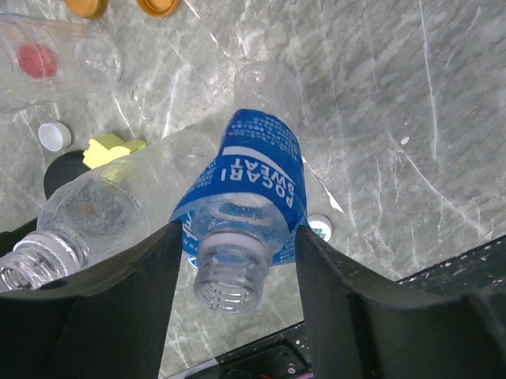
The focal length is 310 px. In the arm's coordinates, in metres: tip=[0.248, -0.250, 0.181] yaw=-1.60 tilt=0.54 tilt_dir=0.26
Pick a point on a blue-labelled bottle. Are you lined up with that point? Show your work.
Blue-labelled bottle: pixel (241, 212)
Spot straight below the gripper: (239, 228)
Error right in the picture ≈ 0.003 m
Error up in the picture ≈ 0.012 m
Picture right, in the arm's axes = (cos(yaw), sin(yaw)) = (cos(-1.60), sin(-1.60)) = (-0.029, -1.000)
Picture up, in the arm's axes = (-sin(yaw), cos(yaw)) = (1.000, -0.029)
Move = error right * picture right + error up * picture up = 0.003 * (-0.029, -1.000) + 0.012 * (1.000, -0.029) = (0.012, -0.003) m
Target = tip + move = (0.248, -0.250) + (0.012, -0.003) = (0.260, -0.253) m
Distance to move = sqrt(0.012^2 + (-0.003)^2) = 0.012 m
Lined up (within 0.02 m)? 0.012 < 0.02, so yes
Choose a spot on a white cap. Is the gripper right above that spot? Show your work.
White cap: pixel (55, 136)
Spot straight below the gripper: (239, 228)
Error right in the picture ≈ -0.245 m
Error up in the picture ≈ 0.005 m
Picture right, in the arm's axes = (cos(yaw), sin(yaw)) = (cos(-1.60), sin(-1.60)) = (-0.029, -1.000)
Picture up, in the arm's axes = (-sin(yaw), cos(yaw)) = (1.000, -0.029)
Move = error right * picture right + error up * picture up = -0.245 * (-0.029, -1.000) + 0.005 * (1.000, -0.029) = (0.012, 0.245) m
Target = tip + move = (0.248, -0.250) + (0.012, 0.245) = (0.260, -0.005) m
Distance to move = sqrt(0.012^2 + 0.245^2) = 0.245 m
Lined up (within 0.02 m)? 0.245 >= 0.02, so no
